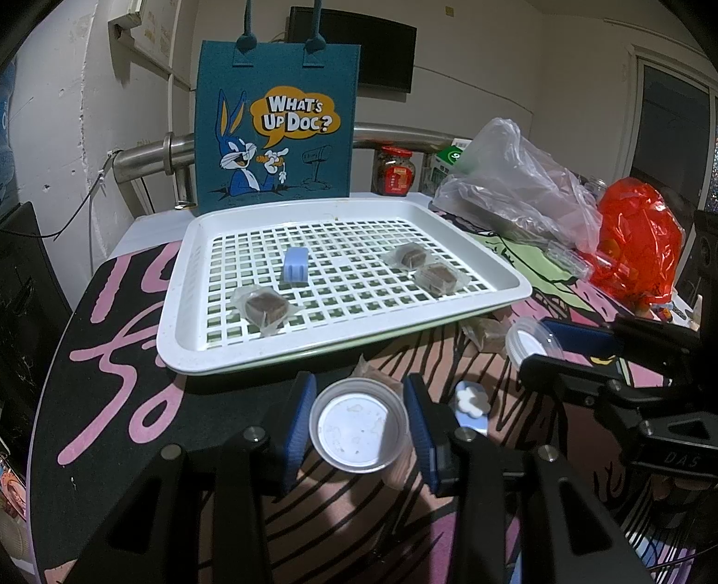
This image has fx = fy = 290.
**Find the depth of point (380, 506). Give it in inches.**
4.5

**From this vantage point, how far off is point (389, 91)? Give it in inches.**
55.8

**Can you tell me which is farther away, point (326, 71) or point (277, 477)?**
point (326, 71)

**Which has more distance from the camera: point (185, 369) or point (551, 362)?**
point (185, 369)

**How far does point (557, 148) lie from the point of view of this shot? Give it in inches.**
68.5

